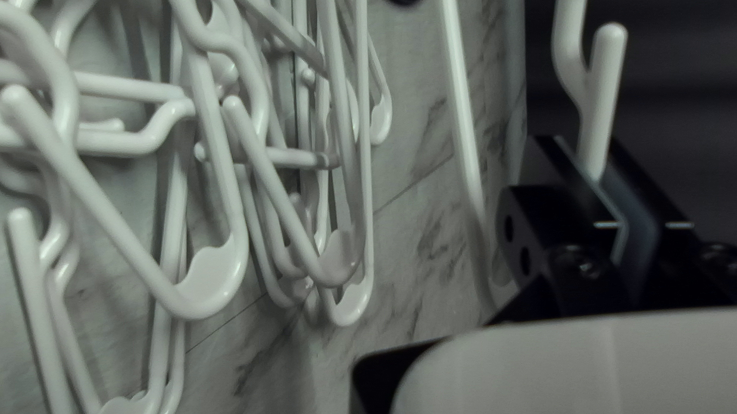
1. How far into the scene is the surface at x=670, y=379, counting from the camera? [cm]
7.3
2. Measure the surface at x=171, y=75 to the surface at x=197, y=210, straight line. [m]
0.050
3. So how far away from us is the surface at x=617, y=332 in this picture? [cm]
7.9
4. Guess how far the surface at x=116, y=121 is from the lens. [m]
0.177
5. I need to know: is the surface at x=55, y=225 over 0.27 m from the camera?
No.
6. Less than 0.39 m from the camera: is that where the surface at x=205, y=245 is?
Yes.
